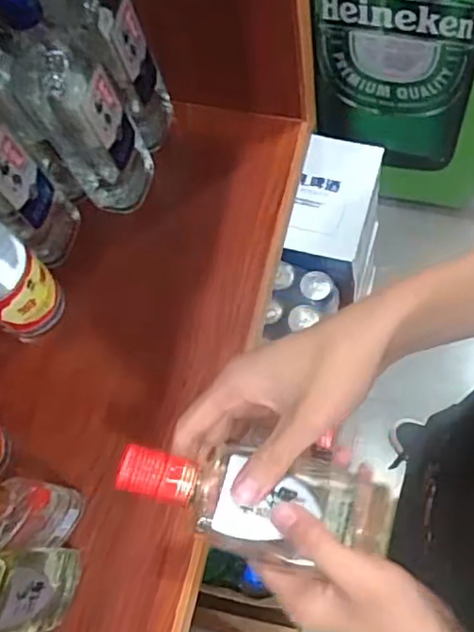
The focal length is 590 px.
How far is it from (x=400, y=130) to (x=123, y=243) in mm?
1039

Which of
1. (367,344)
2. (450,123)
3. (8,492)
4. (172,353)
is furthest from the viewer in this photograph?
(450,123)

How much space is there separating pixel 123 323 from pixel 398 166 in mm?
1189

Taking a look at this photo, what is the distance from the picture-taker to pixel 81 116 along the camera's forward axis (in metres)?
0.543

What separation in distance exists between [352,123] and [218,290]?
1018 millimetres

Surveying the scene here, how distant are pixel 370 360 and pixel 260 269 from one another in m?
0.326

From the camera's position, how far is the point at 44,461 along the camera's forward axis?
0.558 m

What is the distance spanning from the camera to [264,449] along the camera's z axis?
12.47 inches

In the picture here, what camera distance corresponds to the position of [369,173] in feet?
3.440

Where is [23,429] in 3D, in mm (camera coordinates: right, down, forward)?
(-186, 105, 564)

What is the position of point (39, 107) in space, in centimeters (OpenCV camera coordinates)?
(-15.6, -16.9, 54.0)

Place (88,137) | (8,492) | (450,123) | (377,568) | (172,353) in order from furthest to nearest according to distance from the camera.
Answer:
1. (450,123)
2. (172,353)
3. (88,137)
4. (8,492)
5. (377,568)

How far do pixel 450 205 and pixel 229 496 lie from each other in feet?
5.122

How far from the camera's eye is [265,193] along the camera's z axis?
0.649 metres

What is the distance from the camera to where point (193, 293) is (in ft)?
2.107

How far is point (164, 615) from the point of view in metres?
0.509

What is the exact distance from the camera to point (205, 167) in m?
0.668

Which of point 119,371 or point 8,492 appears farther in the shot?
point 119,371

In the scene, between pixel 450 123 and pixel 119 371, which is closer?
pixel 119 371

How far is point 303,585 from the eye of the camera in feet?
1.060

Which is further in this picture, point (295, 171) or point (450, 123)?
point (450, 123)

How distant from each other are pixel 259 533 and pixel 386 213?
1.533m

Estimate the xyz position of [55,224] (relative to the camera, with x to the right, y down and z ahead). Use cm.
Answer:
(-17.7, -9.0, 65.6)
